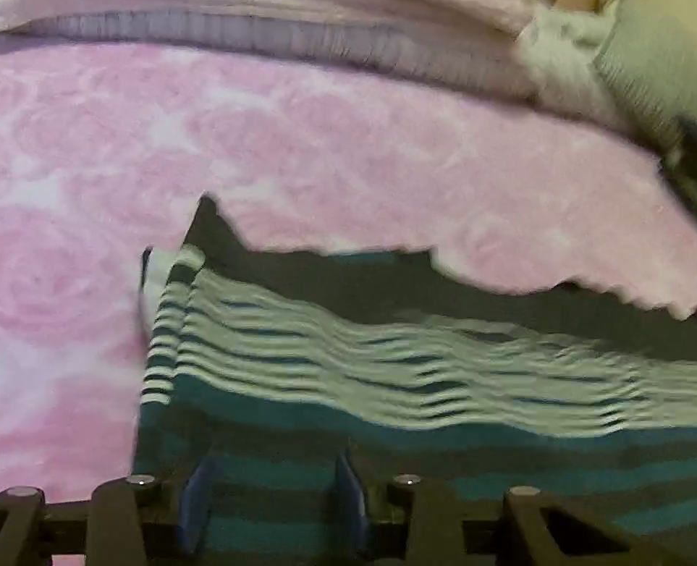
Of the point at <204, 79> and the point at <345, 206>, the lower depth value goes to the point at <345, 206>.
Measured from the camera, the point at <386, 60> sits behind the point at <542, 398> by 478 mm.
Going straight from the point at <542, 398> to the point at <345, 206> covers 220 mm.
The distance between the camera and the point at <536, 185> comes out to 565 mm.
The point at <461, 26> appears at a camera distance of 699 mm.
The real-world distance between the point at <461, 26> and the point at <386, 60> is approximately 124 mm.
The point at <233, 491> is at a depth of 148 mm.
